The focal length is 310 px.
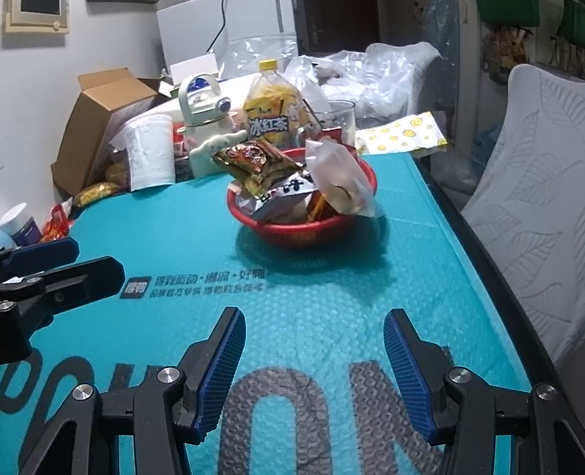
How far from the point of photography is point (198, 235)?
40.6 cm

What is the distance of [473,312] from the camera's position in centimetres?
24.3

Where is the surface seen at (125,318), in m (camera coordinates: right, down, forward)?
(-0.190, 0.090, 0.305)

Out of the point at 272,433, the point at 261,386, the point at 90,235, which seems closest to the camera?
the point at 272,433

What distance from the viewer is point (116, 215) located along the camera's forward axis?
1.584 ft

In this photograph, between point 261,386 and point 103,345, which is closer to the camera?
point 261,386

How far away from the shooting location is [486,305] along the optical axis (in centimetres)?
24.3

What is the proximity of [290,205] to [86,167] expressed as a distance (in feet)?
1.66

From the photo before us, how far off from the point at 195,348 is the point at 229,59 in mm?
790

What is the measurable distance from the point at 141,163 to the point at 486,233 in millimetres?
668

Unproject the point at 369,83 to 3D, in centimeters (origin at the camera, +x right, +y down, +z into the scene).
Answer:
(20.2, -41.5, 74.2)

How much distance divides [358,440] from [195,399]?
0.16m

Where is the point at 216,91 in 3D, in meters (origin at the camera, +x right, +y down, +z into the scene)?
(-0.137, -0.257, 0.492)

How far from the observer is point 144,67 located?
96.0 cm

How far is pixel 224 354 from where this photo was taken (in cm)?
9.6

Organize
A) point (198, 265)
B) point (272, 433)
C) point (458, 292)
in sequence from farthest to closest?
point (198, 265) > point (458, 292) > point (272, 433)

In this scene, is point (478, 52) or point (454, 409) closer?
point (454, 409)

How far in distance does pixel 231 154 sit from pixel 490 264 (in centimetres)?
31.6

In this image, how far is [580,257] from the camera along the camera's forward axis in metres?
0.33

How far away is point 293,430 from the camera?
0.20 m

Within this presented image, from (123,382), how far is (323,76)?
893 mm

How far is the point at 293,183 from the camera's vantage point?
0.32m

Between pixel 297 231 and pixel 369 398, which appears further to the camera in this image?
pixel 297 231
